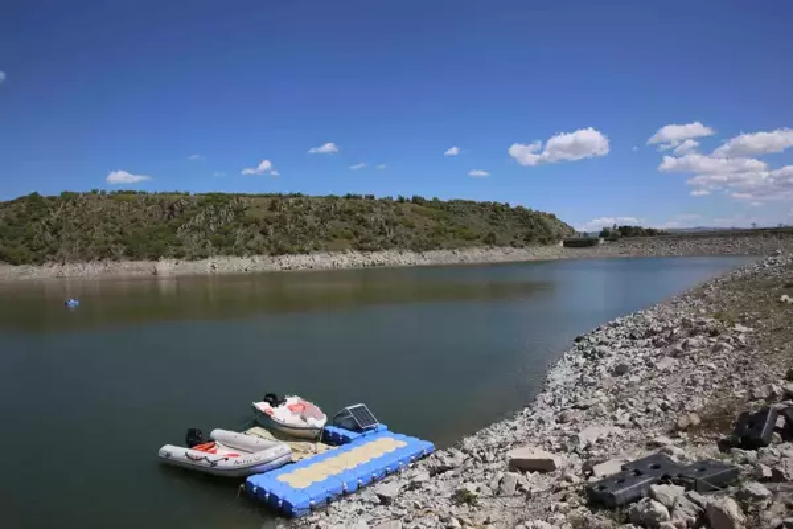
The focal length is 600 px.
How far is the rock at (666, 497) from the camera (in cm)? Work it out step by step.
Opposite edges: (648, 492), (684, 492)
Physical size ≈ 38.1 cm
Size in pixels = 684 - 648 = 36 px
Depth = focal length · physical size / size in pixels = 600 · 38.1 / 36 = 635.0 cm
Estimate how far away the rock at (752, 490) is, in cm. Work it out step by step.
Opposite edges: (736, 492), (771, 492)
Physical size ≈ 34.8 cm
Size in pixels = 771 - 736 = 35 px
Depth = focal length · physical size / size in pixels = 600 · 34.8 / 35 = 596.6 cm
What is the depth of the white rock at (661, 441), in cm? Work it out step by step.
Opposite edges: (647, 443), (672, 440)
Physical size ≈ 37.0 cm
Size in pixels = √((672 - 647)² + (443 - 440)²) = 25 px
Depth = focal length · physical size / size in pixels = 600 · 37.0 / 25 = 888.0 cm
